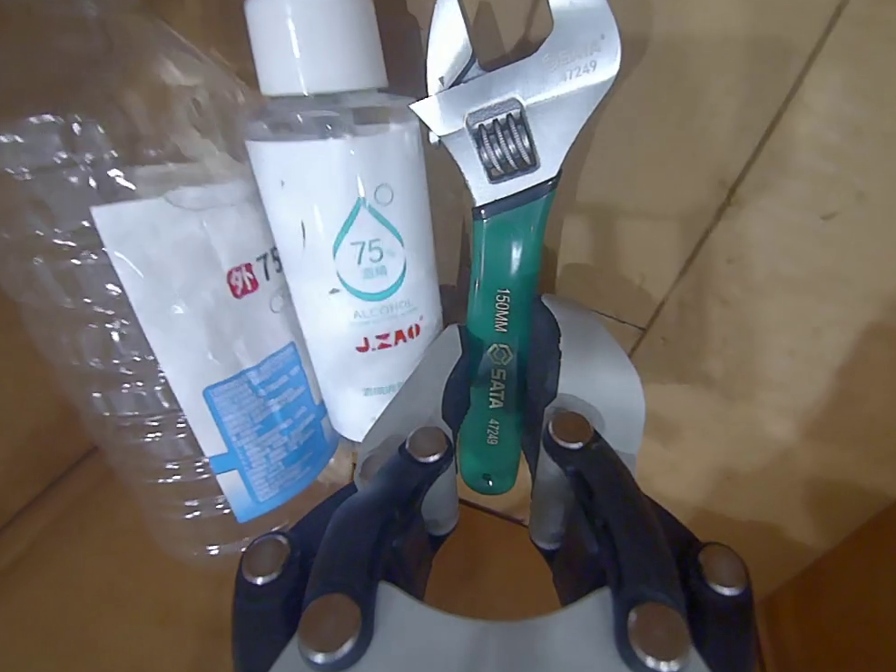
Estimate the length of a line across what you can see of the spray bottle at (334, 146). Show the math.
True size ≈ 3.7 cm
Edges: (254, 170), (417, 122)
Size in the image = √((417 − 254)² + (170 − 122)²) = 170 px
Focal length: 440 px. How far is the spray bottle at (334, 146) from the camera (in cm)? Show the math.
Distance from the camera = focal length × true size / size in the image = 440 × 3.7 / 170 = 9.6 cm
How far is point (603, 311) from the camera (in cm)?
13.7
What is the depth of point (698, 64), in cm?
10.1
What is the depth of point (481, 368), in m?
0.12
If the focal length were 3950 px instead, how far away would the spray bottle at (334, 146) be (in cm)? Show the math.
Distance from the camera = focal length × true size / size in the image = 3950 × 3.7 / 170 = 86.0 cm
